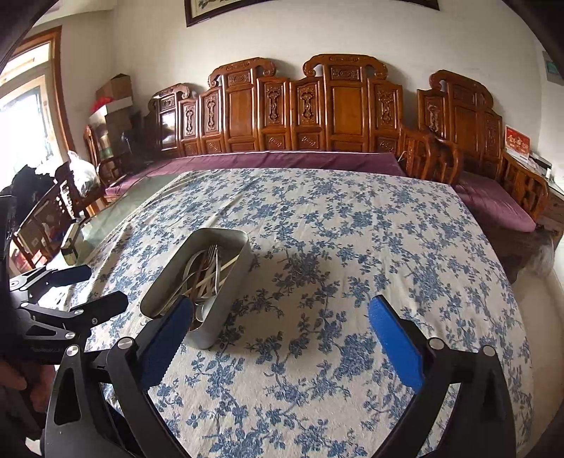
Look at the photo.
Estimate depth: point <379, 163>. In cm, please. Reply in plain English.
Measured from the camera, point <379, 163> is 100.5 centimeters away.
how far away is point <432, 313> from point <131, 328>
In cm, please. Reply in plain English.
The Euclidean distance from point <131, 328> to point <432, 313> measures 49.8 centimeters.
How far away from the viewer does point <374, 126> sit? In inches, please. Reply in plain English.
Point <374, 126> sits 42.6 inches from the camera.
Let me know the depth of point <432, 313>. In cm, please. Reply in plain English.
Point <432, 313> appears at a camera distance of 26.1 centimeters.
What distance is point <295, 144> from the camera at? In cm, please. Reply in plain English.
Point <295, 144> lies at roughly 128.4 centimeters from the camera.
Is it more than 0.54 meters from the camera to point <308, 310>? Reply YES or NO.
NO.
